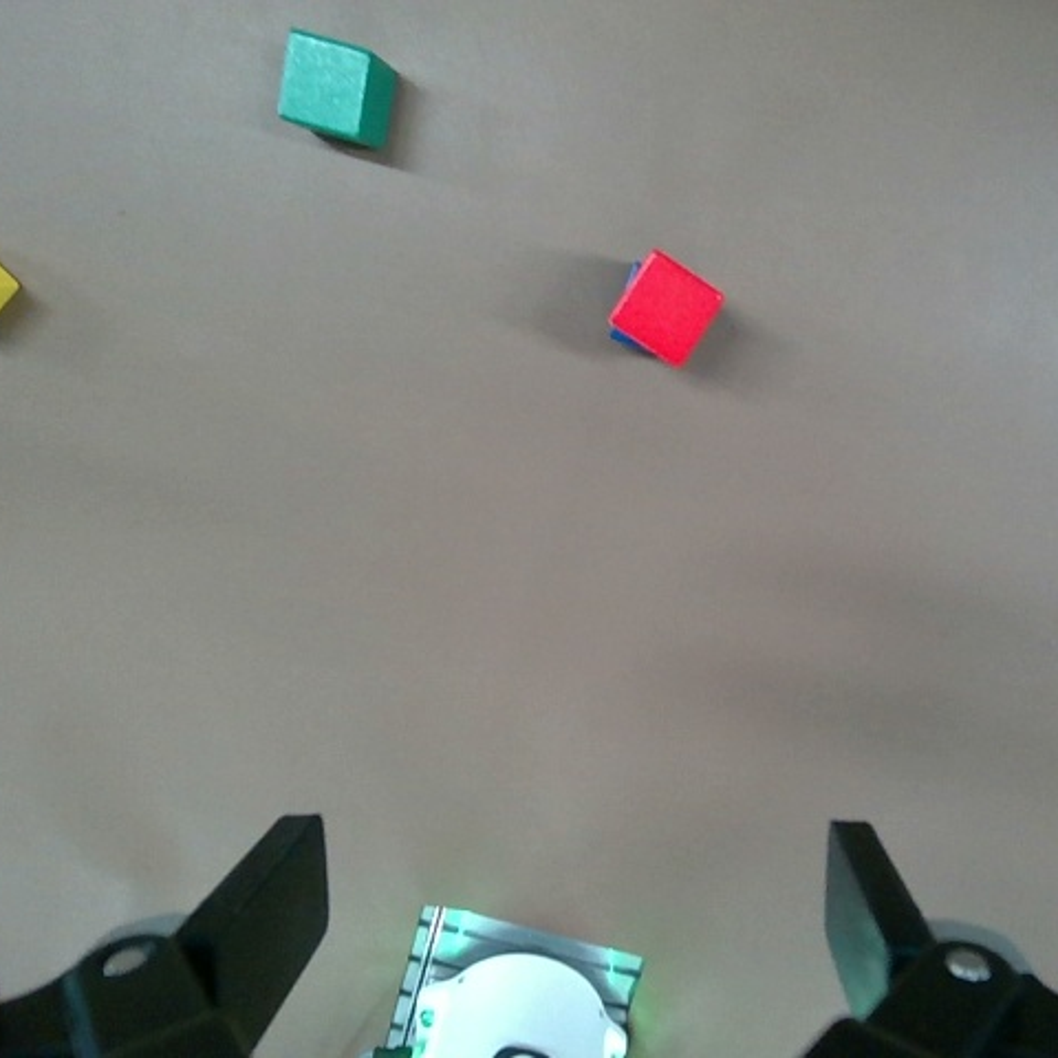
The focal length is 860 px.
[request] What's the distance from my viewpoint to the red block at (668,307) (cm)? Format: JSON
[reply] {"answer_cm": 49.7}
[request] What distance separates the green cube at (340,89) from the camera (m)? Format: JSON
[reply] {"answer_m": 0.493}
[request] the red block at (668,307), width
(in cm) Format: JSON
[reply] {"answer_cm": 5.0}
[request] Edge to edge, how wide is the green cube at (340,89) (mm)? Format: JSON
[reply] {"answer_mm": 63}
